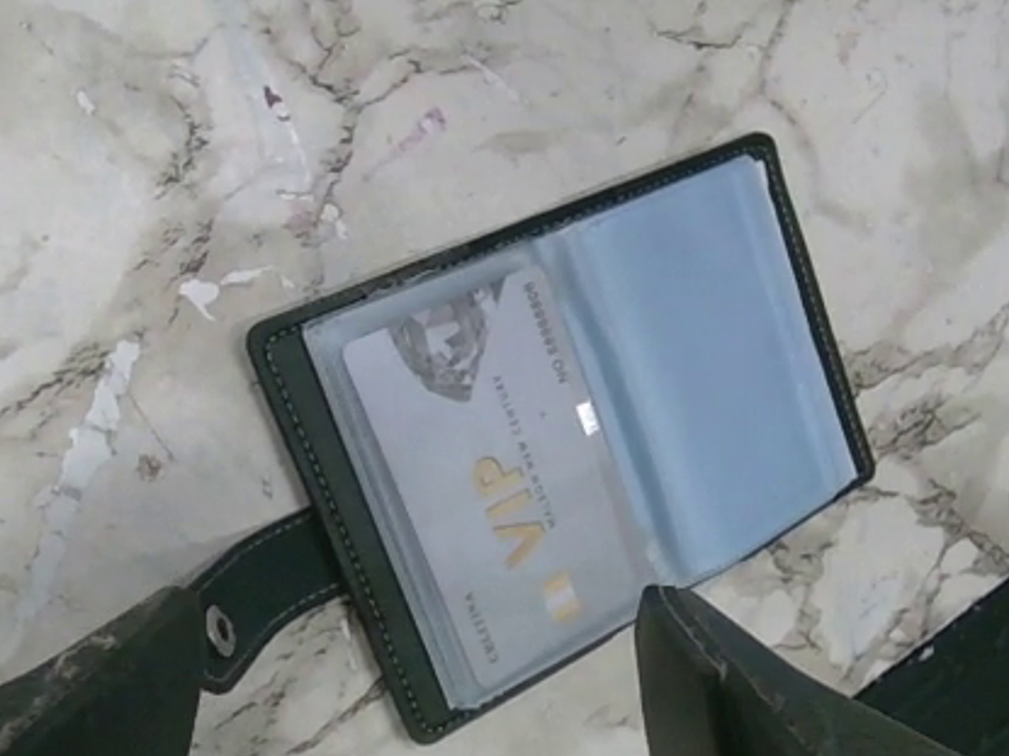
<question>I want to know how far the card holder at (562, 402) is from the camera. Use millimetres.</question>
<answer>That's 253 mm.</answer>
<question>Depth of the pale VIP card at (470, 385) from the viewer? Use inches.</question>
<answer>I'd say 10 in.</answer>
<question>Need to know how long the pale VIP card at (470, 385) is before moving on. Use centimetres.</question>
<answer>Looks like 9 cm.</answer>
